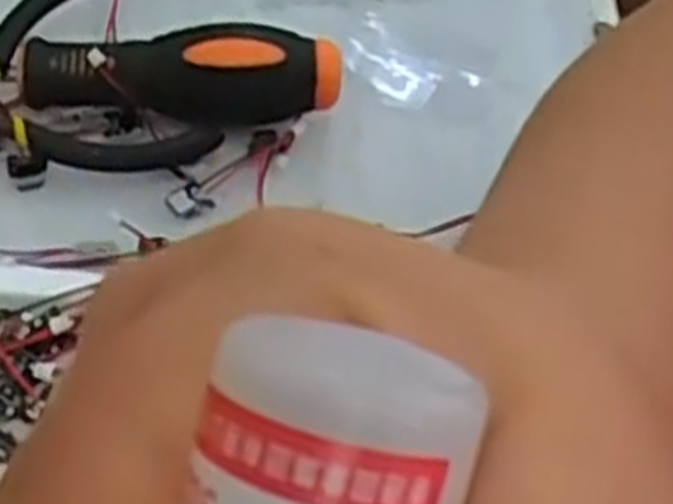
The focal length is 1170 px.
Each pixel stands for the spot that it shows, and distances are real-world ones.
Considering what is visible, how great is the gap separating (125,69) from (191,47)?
0.93 inches

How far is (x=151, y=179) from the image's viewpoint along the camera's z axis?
36.9 cm

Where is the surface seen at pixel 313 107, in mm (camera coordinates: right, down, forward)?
(-7, -47, 383)

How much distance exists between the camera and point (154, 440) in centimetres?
10.4

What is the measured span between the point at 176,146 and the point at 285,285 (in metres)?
0.257

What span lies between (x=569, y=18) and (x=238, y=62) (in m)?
0.152

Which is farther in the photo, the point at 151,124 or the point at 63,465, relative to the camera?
the point at 151,124

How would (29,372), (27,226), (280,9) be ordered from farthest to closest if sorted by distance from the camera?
1. (280,9)
2. (27,226)
3. (29,372)

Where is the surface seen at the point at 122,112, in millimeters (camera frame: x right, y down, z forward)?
(-70, -46, 377)

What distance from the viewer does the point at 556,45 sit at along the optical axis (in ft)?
1.449

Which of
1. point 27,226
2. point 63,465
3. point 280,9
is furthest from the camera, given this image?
point 280,9

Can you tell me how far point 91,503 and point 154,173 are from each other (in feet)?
0.901

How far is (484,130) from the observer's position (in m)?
0.409

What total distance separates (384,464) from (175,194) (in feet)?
0.920

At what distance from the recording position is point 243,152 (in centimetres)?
38.2

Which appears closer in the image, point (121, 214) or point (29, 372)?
point (29, 372)

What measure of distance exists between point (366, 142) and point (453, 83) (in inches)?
1.60

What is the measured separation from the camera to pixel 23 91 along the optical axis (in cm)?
37.3

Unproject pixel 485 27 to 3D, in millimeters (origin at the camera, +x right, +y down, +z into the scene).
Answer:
(55, -84, 442)

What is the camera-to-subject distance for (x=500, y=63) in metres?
0.428

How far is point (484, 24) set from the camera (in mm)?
442

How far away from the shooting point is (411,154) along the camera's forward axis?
1.317ft
